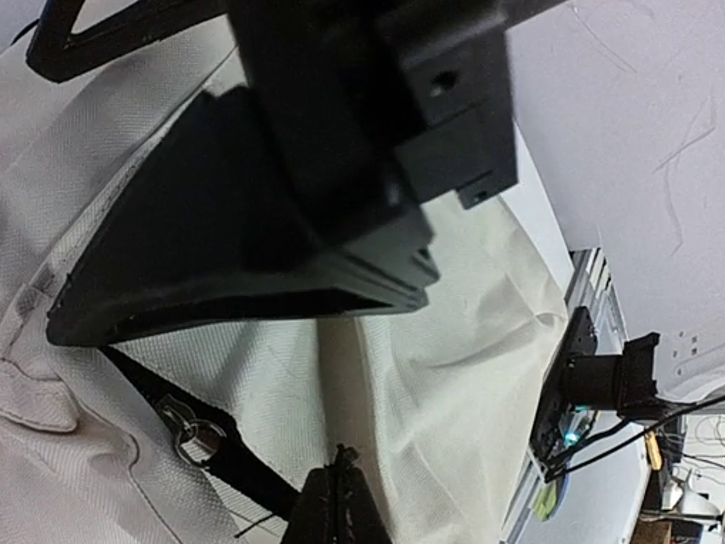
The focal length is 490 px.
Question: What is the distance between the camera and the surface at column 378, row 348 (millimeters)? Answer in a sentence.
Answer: The surface at column 378, row 348 sits 159 millimeters from the camera.

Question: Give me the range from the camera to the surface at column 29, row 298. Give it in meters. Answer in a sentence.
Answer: From where the picture was taken, the surface at column 29, row 298 is about 0.102 meters away.

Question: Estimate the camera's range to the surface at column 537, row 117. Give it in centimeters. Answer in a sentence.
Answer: The surface at column 537, row 117 has a depth from the camera of 52.3 centimeters.

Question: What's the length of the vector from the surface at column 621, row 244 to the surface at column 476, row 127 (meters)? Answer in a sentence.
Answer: Measured in 3D, the distance from the surface at column 621, row 244 to the surface at column 476, row 127 is 0.599 meters.

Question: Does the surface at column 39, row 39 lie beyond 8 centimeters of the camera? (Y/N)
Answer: Y

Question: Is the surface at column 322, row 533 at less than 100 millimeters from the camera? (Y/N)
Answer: Y

